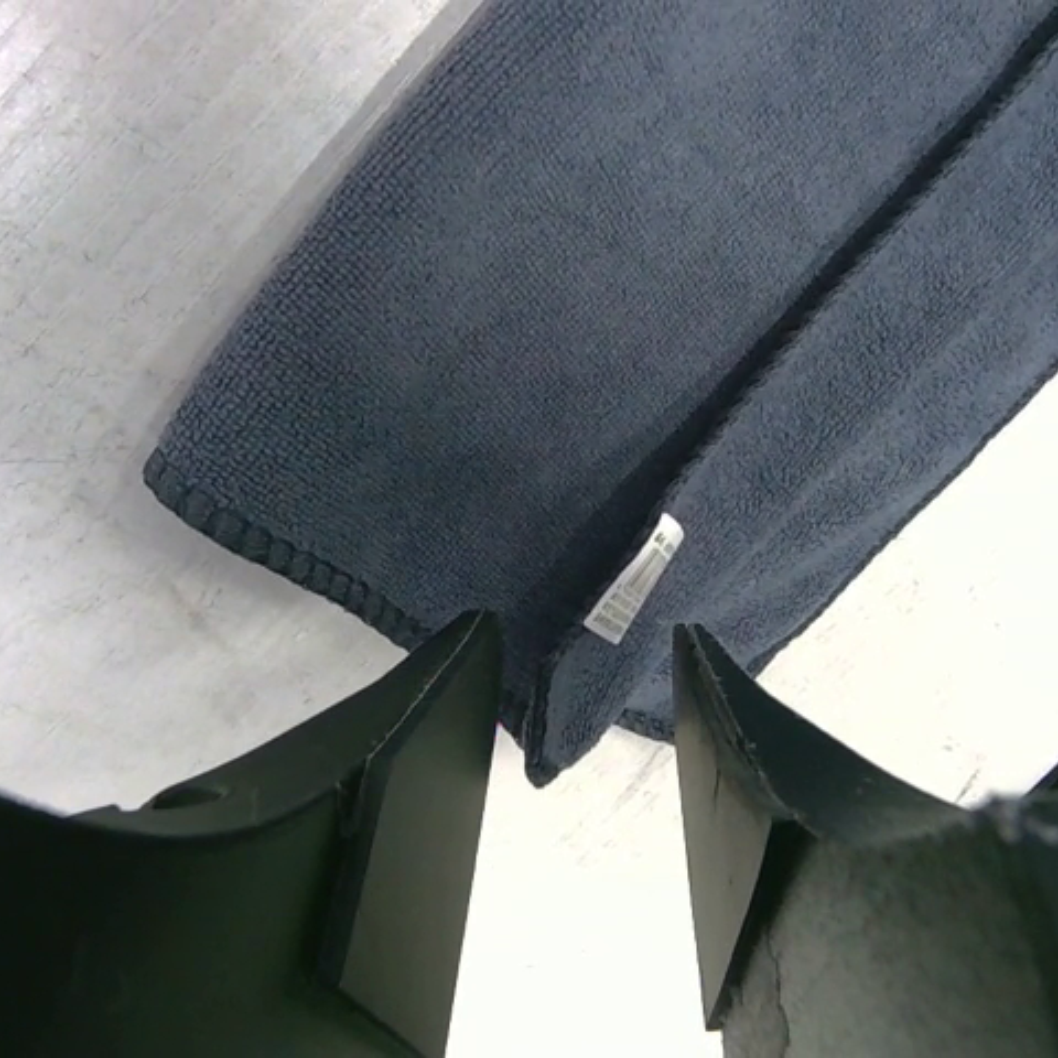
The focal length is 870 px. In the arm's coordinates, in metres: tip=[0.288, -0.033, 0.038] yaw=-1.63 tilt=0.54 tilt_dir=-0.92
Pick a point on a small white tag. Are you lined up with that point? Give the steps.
Small white tag: pixel (620, 605)
Going straight down, the gripper lands at: (535, 566)
Offset right in the image: about 0.016 m
Offset up in the image: about -0.009 m
Image right, in the arm's axes = (cos(yaw), sin(yaw)) = (cos(-1.63), sin(-1.63)) = (-0.059, -0.998)
Image up, in the arm's axes = (-sin(yaw), cos(yaw)) = (0.998, -0.059)
Move = offset right * image right + offset up * image up = 0.016 * (-0.059, -0.998) + (-0.009) * (0.998, -0.059) = (-0.010, -0.015) m
Target = tip + move = (0.288, -0.033) + (-0.010, -0.015) = (0.278, -0.048) m
Length of the move = sqrt((-0.010)^2 + (-0.015)^2) = 0.018 m
Lined up (within 0.02 m)? 0.018 < 0.02, so yes
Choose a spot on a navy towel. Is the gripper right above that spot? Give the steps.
Navy towel: pixel (721, 265)
Going straight down, the gripper lands at: (535, 566)
Offset right in the image: about 0.039 m
Offset up in the image: about 0.053 m
Image right, in the arm's axes = (cos(yaw), sin(yaw)) = (cos(-1.63), sin(-1.63)) = (-0.059, -0.998)
Image up, in the arm's axes = (-sin(yaw), cos(yaw)) = (0.998, -0.059)
Move = offset right * image right + offset up * image up = 0.039 * (-0.059, -0.998) + 0.053 * (0.998, -0.059) = (0.051, -0.042) m
Target = tip + move = (0.288, -0.033) + (0.051, -0.042) = (0.339, -0.075) m
Length of the move = sqrt(0.051^2 + (-0.042)^2) = 0.066 m
Lined up (within 0.02 m)? 0.066 >= 0.02, so no
